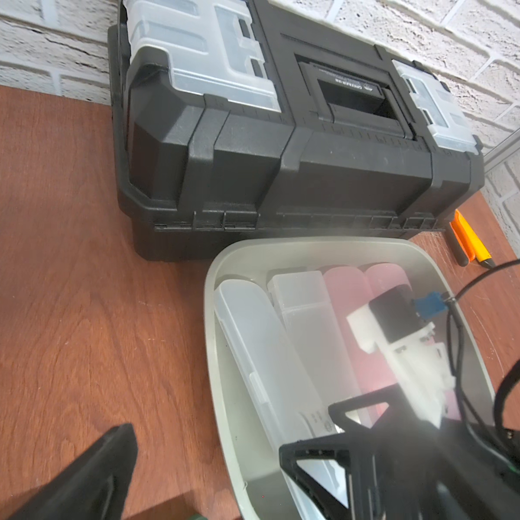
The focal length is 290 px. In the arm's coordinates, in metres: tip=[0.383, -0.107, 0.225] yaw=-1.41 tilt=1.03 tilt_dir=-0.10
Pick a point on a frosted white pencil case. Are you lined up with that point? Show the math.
Frosted white pencil case: pixel (254, 343)
Spot straight below the gripper: (183, 439)
Gap right in the picture ≈ 0.055 m
Gap up in the picture ≈ 0.080 m
Picture right, in the arm's axes = (cos(yaw), sin(yaw)) = (cos(-1.41), sin(-1.41)) = (0.160, -0.987)
Picture up, in the arm's axes = (-sin(yaw), cos(yaw)) = (0.987, 0.160)
Move = gap right * picture right + gap up * picture up = 0.055 * (0.160, -0.987) + 0.080 * (0.987, 0.160) = (0.088, -0.041) m
New position = tip + move = (0.383, -0.107) + (0.088, -0.041) = (0.471, -0.148) m
Distance to move = sqrt(0.088^2 + (-0.041)^2) = 0.097 m
Lined up (within 0.02 m)? 0.097 >= 0.02, so no
